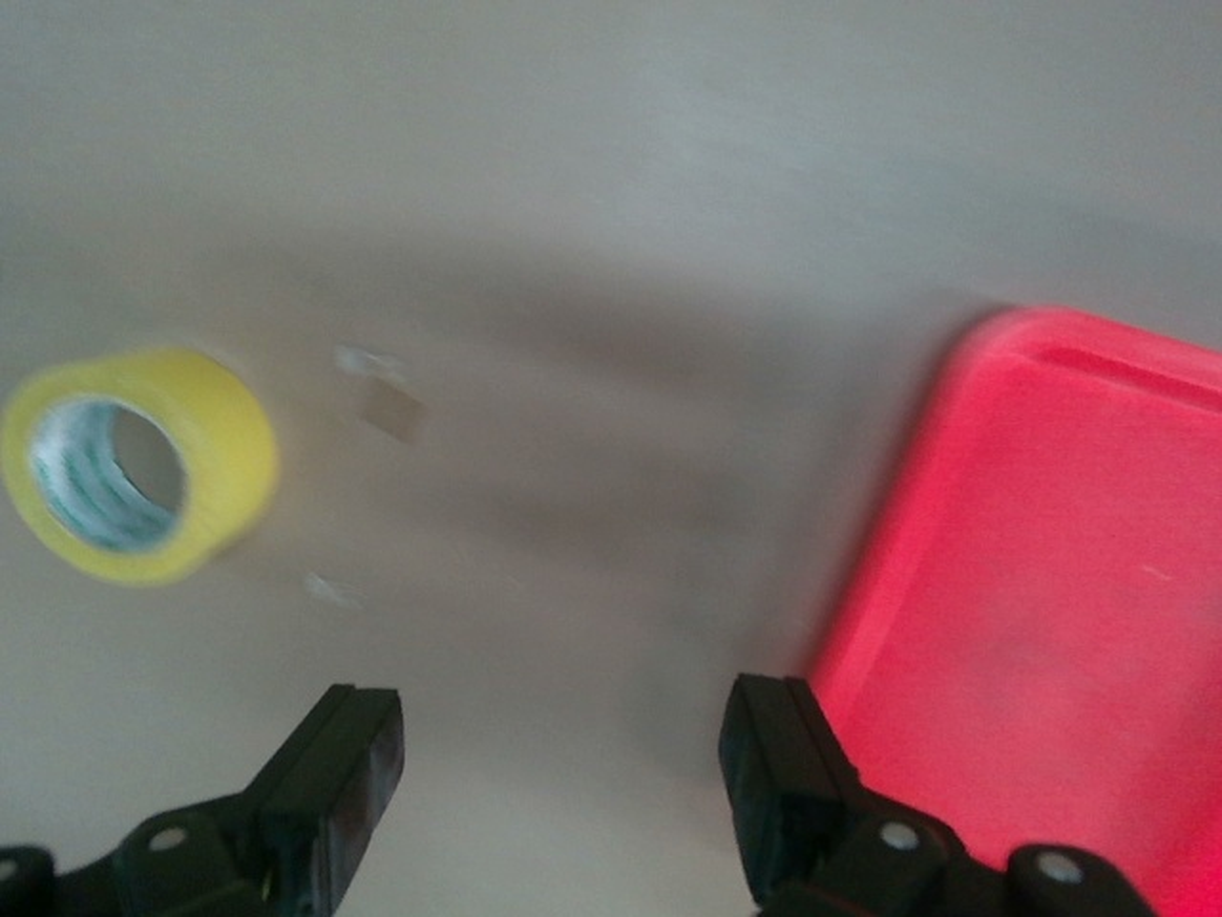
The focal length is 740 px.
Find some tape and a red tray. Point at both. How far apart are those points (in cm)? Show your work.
Tape: pixel (73, 495), depth ≈ 36.7 cm
Red tray: pixel (1016, 677), depth ≈ 37.4 cm
Difference across the image ≈ 48.5 cm
Depth difference = 37.4 - 36.7 = 0.7 cm
Total distance = √(difference across the image² + depth difference²) = √(48.5² + 0.7²) = 48.5 cm
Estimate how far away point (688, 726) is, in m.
0.407
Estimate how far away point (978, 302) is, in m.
0.323
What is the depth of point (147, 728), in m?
0.451
